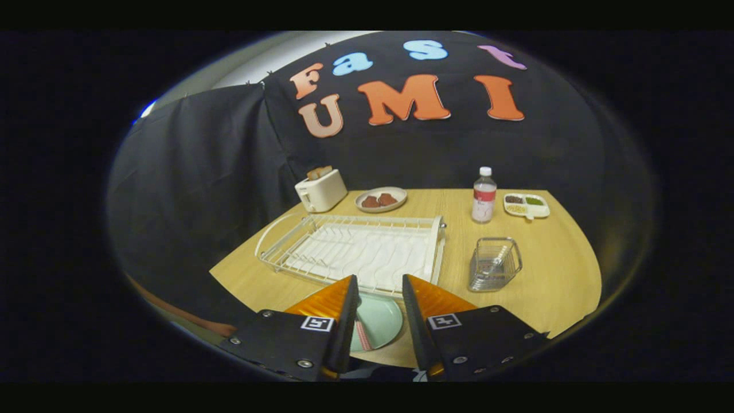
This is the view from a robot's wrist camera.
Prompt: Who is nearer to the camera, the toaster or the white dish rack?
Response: the white dish rack

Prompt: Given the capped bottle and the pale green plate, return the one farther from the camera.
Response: the capped bottle

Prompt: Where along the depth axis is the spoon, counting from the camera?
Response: approx. 228 mm

